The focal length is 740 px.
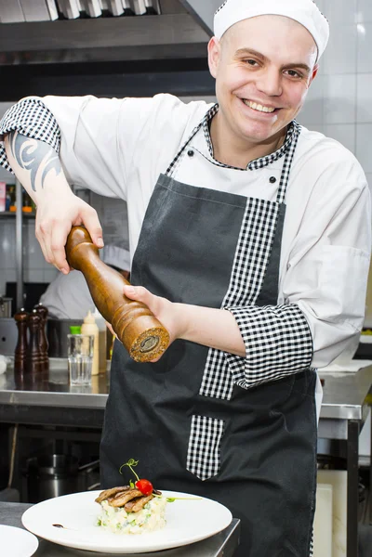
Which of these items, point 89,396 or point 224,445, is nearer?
point 224,445

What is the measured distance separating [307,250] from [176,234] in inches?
10.2

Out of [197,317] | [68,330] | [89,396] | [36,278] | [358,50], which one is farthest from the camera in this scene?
[36,278]

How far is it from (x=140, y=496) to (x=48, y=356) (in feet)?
6.96

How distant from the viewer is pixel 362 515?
383 centimetres

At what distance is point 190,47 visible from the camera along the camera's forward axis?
2.88 meters

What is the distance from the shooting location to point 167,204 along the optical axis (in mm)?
1455

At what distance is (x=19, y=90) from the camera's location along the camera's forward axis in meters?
3.96

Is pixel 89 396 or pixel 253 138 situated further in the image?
pixel 89 396

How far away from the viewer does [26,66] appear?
378 centimetres

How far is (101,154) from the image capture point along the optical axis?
1.54m

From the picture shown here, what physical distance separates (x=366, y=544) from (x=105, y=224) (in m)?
3.90

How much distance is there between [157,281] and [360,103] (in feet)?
12.4

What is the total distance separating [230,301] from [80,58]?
6.29ft

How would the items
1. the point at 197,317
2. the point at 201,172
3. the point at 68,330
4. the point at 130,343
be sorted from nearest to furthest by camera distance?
1. the point at 130,343
2. the point at 197,317
3. the point at 201,172
4. the point at 68,330

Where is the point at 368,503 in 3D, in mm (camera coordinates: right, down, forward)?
(970, 1197, 3945)

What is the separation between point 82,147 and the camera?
5.02 feet

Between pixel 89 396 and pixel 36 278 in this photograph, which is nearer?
pixel 89 396

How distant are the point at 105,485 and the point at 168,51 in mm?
1930

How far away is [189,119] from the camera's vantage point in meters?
1.55

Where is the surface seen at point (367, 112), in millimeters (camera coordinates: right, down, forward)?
(1182, -1080, 4832)

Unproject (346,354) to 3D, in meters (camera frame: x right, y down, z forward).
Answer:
(0.65, 0.31, 3.01)

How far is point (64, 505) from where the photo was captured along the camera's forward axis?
1032 millimetres
